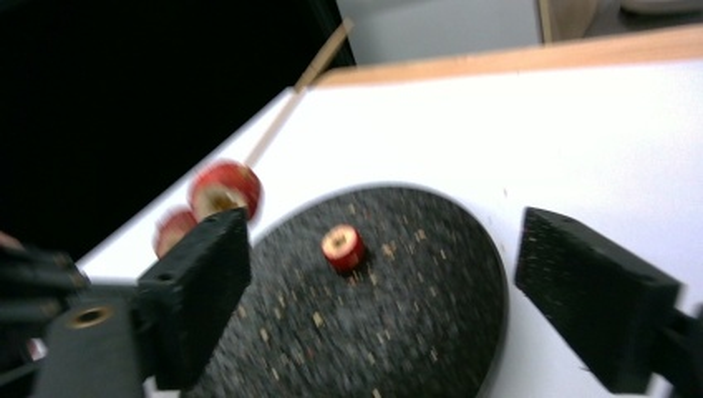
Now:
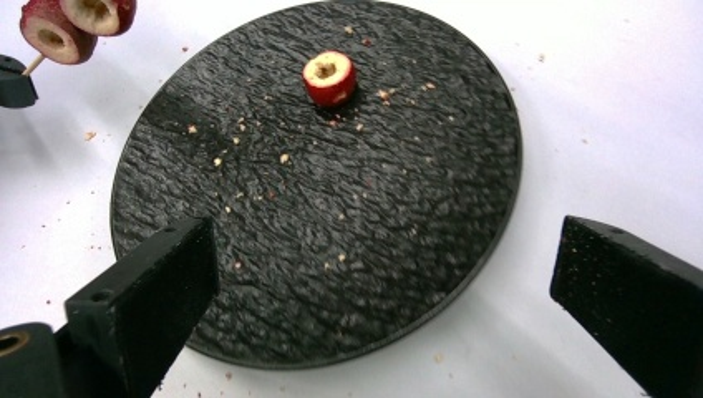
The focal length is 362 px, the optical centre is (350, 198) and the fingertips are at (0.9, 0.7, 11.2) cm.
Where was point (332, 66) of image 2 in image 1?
[342, 238]
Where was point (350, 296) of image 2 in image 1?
out of view
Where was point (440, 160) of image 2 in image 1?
[442, 289]
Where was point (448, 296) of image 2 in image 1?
out of view
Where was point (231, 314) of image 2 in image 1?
out of view
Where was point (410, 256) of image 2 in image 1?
[436, 380]
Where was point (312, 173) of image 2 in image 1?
[342, 326]
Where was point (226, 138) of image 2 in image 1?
[270, 315]
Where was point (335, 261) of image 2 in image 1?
out of view
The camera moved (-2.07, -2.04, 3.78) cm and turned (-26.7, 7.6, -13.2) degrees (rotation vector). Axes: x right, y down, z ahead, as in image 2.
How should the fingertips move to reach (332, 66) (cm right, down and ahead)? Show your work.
Same point in image 1: (342, 238)
Lens distortion: small
With the camera's turn undone = (342, 238) rotated by (26.7, -7.6, 13.2) degrees = (302, 55)
Parallax in x = 302 − 332 = -30 px
Pixels from centre = 302 − 350 = -48 px
Depth = (focal length × move right − pixels from centre × move ahead) / parallax = (362 × (-2.07) − (-48) × 3.78) / (-30) = (-749.34 − (-181.44)) / (-30) = -567.9 / (-30) = 18.9 cm
Right of the camera = (x − centre x) × depth / focal length = (332 − 350) × 18.9 / 362 = -0.9 cm
Down from the camera = (y − centre y) × depth / focal length = (66 − 198) × 18.9 / 362 = -6.9 cm
From the fingertips = (right, down, depth) − fingertips = (-0.9, -6.9, 18.9) − (0.9, 0.7, 11.2) = (-1.8, -7.6, 7.7) cm
Between the fingers? no
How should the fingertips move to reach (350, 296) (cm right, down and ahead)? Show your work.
Same point in image 1: out of view, so can't triangulate
Depth by eye ≈ 15.0 cm
Right of the camera = (x − centre x) × depth / focal length = (350 − 350) × 15.0 / 362 = 0.0 cm
Down from the camera = (y − centre y) × depth / focal length = (296 − 198) × 15.0 / 362 = 4.1 cm
From the fingertips = (right, down, depth) − fingertips = (0.0, 4.1, 15.0) − (0.9, 0.7, 11.2) = (-0.9, 3.4, 3.8) cm
Between the fingers? no
